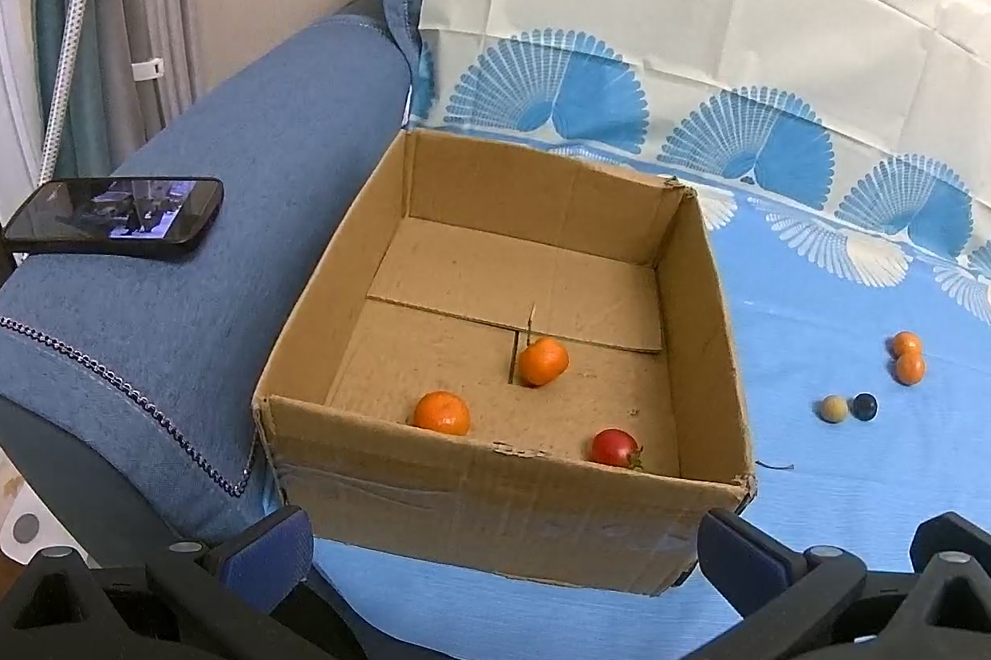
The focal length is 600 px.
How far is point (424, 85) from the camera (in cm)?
71.5
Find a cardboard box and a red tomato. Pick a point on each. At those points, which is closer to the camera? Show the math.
Cardboard box: at (466, 237), depth ≈ 57.3 cm
Red tomato: at (612, 446), depth ≈ 40.2 cm
Compare the depths: 40.2 < 57.3
Answer: red tomato
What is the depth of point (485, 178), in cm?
54.7
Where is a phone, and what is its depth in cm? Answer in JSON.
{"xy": [67, 216], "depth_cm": 30.5}
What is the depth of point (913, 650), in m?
0.058
